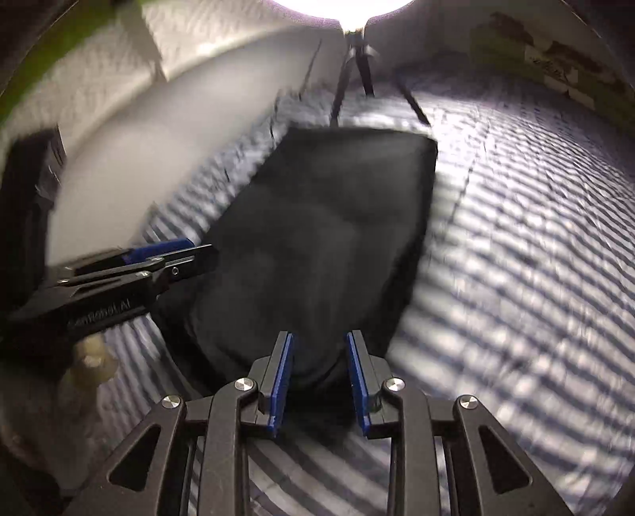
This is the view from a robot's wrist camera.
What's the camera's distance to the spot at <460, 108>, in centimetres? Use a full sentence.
The z-distance from the camera to the spot at <460, 108> is 31.0 cm.
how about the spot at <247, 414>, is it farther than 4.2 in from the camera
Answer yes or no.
no
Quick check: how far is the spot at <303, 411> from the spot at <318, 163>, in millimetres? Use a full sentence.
The distance of the spot at <303, 411> from the spot at <318, 163> is about 205 mm.
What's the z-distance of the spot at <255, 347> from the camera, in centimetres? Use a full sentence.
The spot at <255, 347> lies at roughly 13.7 cm from the camera.
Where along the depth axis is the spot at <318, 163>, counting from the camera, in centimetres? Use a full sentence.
Relative to the camera, the spot at <318, 163> sits at a depth of 21.3 cm.
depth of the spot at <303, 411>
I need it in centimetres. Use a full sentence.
Measured from the camera, the spot at <303, 411> is 14.1 cm away.
